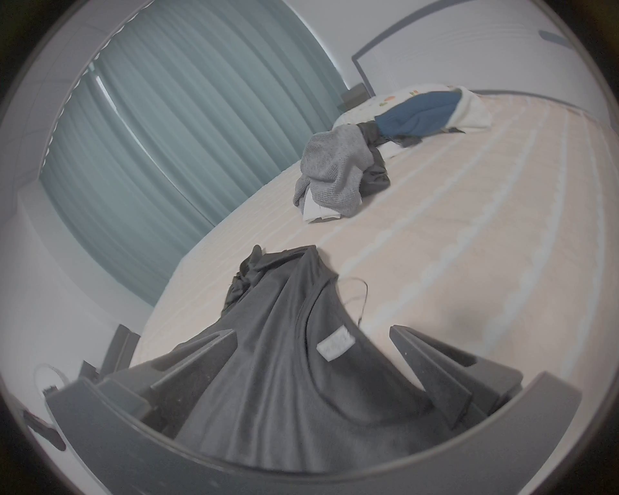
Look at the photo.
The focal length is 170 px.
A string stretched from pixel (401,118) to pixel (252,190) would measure 128.5 cm.
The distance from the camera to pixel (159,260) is 144.1 cm.
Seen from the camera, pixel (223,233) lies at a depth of 79.3 cm.
